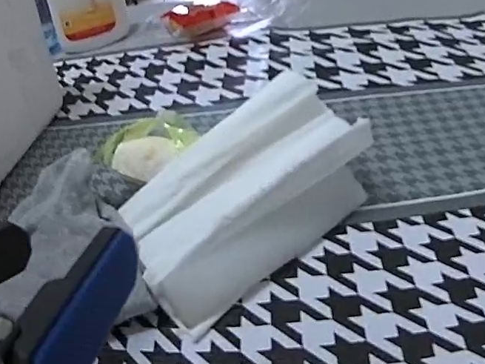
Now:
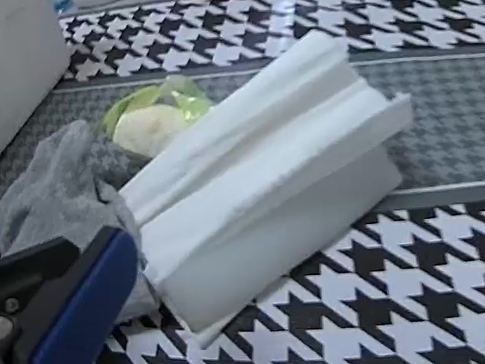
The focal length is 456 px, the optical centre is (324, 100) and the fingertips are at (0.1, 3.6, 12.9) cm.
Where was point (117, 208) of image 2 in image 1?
[116, 224]
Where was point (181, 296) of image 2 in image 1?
[176, 297]
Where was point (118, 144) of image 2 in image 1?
[116, 170]
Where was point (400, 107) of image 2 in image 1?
[362, 130]
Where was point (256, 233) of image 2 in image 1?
[240, 242]
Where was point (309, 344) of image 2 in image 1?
[290, 334]
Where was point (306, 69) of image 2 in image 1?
[281, 101]
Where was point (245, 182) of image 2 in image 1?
[231, 197]
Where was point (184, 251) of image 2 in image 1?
[178, 258]
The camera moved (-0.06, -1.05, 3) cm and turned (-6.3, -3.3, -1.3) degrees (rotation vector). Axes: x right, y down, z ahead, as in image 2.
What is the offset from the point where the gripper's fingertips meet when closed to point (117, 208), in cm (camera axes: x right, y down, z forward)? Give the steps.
In image 1: (116, 224)
Lens distortion: significant, but it mostly cancels in the depth
With the camera's turn undone = (116, 224) rotated by (6.3, 3.3, 1.3) degrees = (149, 165)
Shift in y = 165 - 208 = -43 px
Pixels from centre = 165 - 100 = 65 px
Depth = (focal length · move down - pixels from centre · move ahead) / shift = (456 · (-1.05) - 65 · 3) / (-43) = (-478.8 - 195) / (-43) = -673.8 / (-43) = 15.7 cm
Right of the camera ≈ -7.9 cm
Down from the camera ≈ 4.1 cm
Offset = (right, down, depth) - fingertips = (-7.9, 4.1, 15.7) - (0.1, 3.6, 12.9) = (-8.0, 0.5, 2.8) cm
Between the fingers? no
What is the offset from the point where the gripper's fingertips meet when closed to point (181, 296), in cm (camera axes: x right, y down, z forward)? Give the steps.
In image 1: (176, 297)
Lens distortion: significant, but it mostly cancels in the depth
With the camera's turn undone = (176, 297) rotated by (6.3, 3.3, 1.3) degrees = (206, 234)
Shift in y = 234 - 296 = -62 px
Pixels from centre = 234 - 100 = 134 px
Depth = (focal length · move down - pixels from centre · move ahead) / shift = (456 · (-1.05) - 134 · 3) / (-62) = (-478.8 - 402) / (-62) = -880.8 / (-62) = 14.2 cm
Right of the camera ≈ -5.0 cm
Down from the camera ≈ 6.8 cm
Offset = (right, down, depth) - fingertips = (-5.0, 6.8, 14.2) - (0.1, 3.6, 12.9) = (-5.1, 3.2, 1.3) cm
Between the fingers? no
